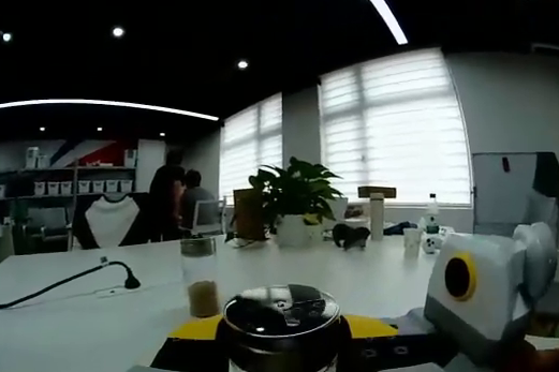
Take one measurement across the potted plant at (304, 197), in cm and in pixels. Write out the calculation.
Real size ≈ 30.0 cm
Edges: (263, 213), (331, 187)
Size in the image = √((331 - 263)² + (213 - 187)²) = 73 px
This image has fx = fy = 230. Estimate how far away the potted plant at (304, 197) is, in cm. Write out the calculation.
Distance from the camera = focal length × real size / size in the image = 230 × 30.0 / 73 = 94.5 cm
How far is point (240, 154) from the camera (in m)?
3.785
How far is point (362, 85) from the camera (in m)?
2.242
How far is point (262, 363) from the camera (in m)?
0.078
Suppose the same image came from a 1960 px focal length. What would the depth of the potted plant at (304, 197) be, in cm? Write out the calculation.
Distance from the camera = focal length × real size / size in the image = 1960 × 30.0 / 73 = 805.5 cm
